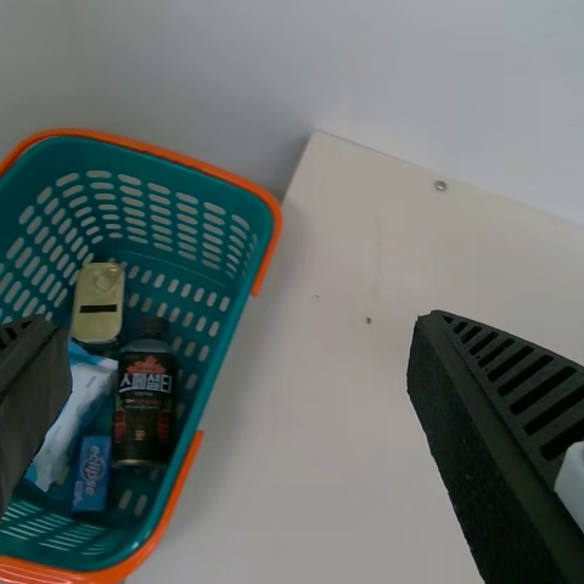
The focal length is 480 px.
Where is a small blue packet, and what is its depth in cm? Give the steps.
Position in the image: (91, 486)
Endpoints: (88, 510), (96, 435)
Size in the image = sqrt((96 - 88)^2 + (510 - 435)^2) = 75 px
Actual size: about 7.4 cm
Depth = focal length * actual size / size in the image = 480 * 7.4 / 75 = 47.4 cm
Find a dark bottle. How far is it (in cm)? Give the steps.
Position in the image: (147, 368)
Endpoints: (141, 465), (151, 316)
Size in the image = sqrt((151 - 141)^2 + (465 - 316)^2) = 149 px
Actual size: about 16.4 cm
Depth = focal length * actual size / size in the image = 480 * 16.4 / 149 = 52.8 cm
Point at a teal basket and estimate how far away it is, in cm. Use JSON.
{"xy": [74, 200], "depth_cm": 54.1}
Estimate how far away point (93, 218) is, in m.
0.58
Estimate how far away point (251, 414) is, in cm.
43.3
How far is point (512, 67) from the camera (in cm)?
45.2
